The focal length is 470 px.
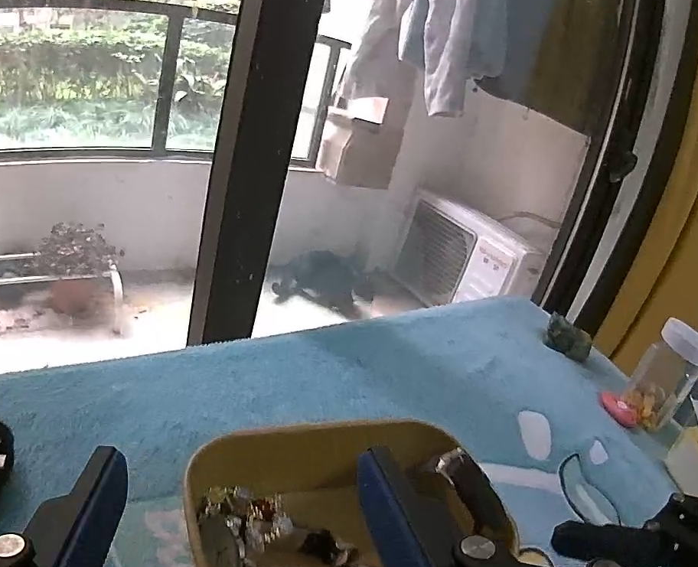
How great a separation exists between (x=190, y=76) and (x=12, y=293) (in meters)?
1.073

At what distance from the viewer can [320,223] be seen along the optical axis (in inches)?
88.13

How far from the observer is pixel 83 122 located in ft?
4.820

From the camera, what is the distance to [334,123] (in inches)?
81.72

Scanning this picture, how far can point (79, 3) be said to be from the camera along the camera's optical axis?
123.7cm

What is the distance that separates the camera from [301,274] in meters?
2.219

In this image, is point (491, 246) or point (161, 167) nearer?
point (161, 167)

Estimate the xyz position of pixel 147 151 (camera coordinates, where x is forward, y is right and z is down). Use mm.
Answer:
(1667, -756, -532)

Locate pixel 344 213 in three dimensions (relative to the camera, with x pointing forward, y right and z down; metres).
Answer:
(2.295, -0.018, -0.342)

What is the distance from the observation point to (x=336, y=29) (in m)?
1.785

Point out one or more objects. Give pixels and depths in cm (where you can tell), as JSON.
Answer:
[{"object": "brooch", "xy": [248, 506], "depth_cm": 21.0}, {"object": "bowl", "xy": [301, 441], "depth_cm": 24.0}, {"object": "small jar", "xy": [664, 373]}]

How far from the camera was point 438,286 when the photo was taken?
2.300 m

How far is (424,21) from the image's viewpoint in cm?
125.6

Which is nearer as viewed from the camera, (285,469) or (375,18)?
(285,469)

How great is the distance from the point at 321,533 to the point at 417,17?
1437mm

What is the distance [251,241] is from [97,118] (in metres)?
1.418

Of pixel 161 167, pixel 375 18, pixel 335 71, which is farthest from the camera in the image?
pixel 335 71

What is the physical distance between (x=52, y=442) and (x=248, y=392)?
0.477ft
